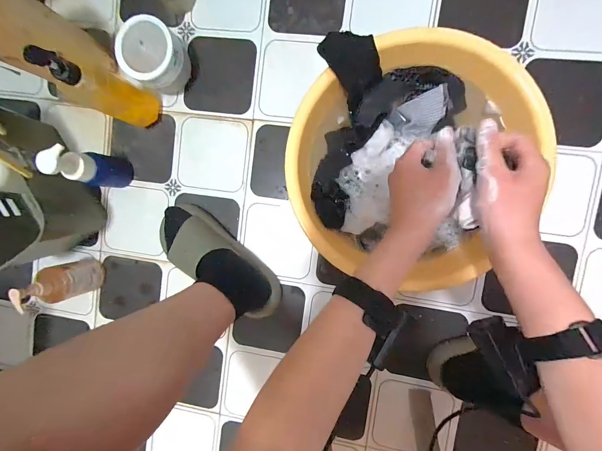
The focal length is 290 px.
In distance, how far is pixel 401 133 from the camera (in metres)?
0.451

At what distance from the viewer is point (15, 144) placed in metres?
0.489

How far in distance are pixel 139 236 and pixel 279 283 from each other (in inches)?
12.81

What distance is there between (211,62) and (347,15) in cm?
26.4

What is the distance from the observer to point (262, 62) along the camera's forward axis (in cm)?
54.7

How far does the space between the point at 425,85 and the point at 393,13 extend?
18.5cm

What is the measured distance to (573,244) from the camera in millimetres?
504

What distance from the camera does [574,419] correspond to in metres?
0.240

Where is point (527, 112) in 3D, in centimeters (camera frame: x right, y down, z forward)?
(30.2, -15.0, 39.4)

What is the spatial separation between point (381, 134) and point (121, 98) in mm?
446

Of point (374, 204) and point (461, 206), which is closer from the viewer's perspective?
point (461, 206)

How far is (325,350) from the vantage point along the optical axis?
268 millimetres

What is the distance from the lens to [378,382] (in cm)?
56.0

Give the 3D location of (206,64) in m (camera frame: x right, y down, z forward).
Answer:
(-0.180, -0.308, 0.565)

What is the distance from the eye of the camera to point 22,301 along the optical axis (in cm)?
49.0

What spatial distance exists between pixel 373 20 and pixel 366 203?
333mm

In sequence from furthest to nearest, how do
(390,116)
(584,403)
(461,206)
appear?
(390,116) → (461,206) → (584,403)

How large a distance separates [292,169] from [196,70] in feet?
1.031

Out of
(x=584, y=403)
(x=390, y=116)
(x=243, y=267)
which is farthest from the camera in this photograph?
(x=243, y=267)

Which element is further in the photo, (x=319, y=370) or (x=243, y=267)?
(x=243, y=267)

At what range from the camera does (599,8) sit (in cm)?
47.7

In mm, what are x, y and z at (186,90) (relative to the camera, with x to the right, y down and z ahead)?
(-220, -260, 570)
